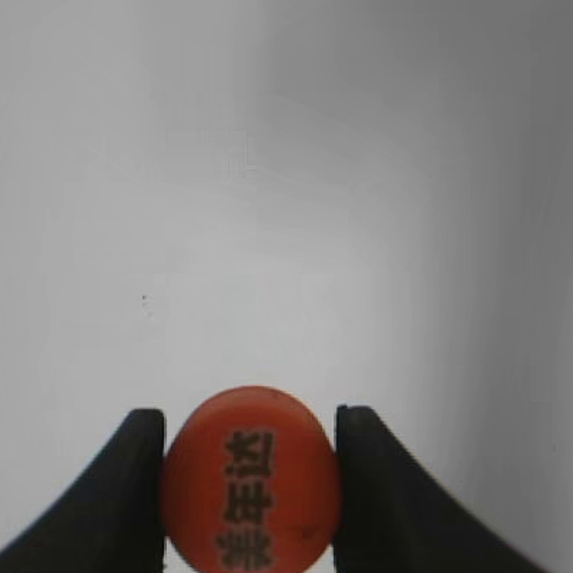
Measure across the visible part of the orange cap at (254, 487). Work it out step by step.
Real size ≈ 2.6 cm
Edge pixels: (163, 492), (338, 483)
Size in pixels = √((338 - 163)² + (492 - 483)²) = 175 px
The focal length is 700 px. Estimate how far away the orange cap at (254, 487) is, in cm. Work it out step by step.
Depth = focal length · real size / size in pixels = 700 · 2.6 / 175 = 10.4 cm
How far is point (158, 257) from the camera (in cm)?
24.8
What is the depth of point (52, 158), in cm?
24.2
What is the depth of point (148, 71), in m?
0.230
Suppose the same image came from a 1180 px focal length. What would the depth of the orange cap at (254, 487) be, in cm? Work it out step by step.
Depth = focal length · real size / size in pixels = 1180 · 2.6 / 175 = 17.5 cm
